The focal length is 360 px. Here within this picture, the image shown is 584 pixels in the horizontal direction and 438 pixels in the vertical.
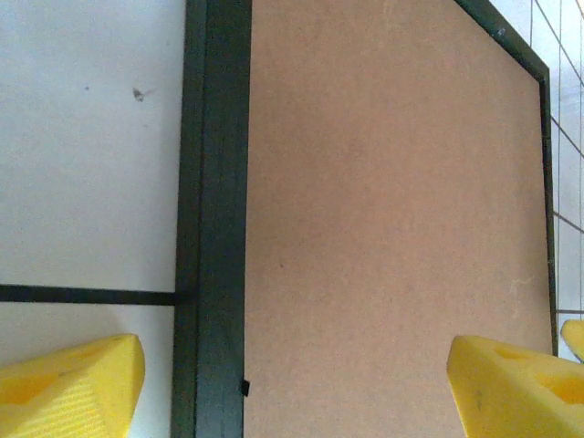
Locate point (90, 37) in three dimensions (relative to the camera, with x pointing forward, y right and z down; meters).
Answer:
(0.093, -0.052, -0.048)

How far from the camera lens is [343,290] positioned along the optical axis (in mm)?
149

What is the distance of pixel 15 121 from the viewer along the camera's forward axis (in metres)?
0.082

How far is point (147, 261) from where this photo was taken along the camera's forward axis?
0.100 metres

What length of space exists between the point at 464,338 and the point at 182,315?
0.245 feet

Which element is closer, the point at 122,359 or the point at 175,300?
the point at 122,359

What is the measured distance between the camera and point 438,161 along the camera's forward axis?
0.204 meters

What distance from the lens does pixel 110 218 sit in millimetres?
95

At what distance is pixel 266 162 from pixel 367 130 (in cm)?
6.1

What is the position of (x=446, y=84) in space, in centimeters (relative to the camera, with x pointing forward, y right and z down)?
(21.3, 9.3, -8.1)

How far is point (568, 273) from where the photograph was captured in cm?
39.8

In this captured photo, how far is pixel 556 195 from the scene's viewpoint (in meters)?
0.376

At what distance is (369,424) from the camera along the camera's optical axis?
0.156 metres

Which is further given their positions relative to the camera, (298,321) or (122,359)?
(298,321)

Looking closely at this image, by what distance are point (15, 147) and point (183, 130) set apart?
0.042 metres

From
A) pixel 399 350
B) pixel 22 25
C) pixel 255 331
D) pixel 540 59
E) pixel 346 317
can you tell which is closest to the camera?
pixel 22 25

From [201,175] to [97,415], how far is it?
0.062m

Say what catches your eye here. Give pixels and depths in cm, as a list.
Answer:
- board (392, 202): 17.4 cm
- rail (214, 182): 10.5 cm
